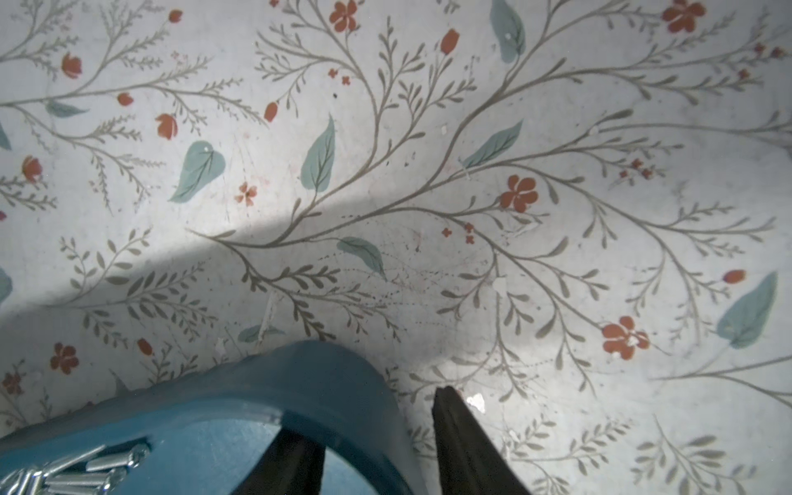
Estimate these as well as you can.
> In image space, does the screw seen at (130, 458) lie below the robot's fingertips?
Yes
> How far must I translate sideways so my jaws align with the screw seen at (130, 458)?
5.2 inches to the left
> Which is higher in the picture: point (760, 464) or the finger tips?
The finger tips
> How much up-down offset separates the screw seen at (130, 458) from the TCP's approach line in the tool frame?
2.7 inches down
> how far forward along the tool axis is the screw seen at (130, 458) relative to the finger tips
About 0.7 inches
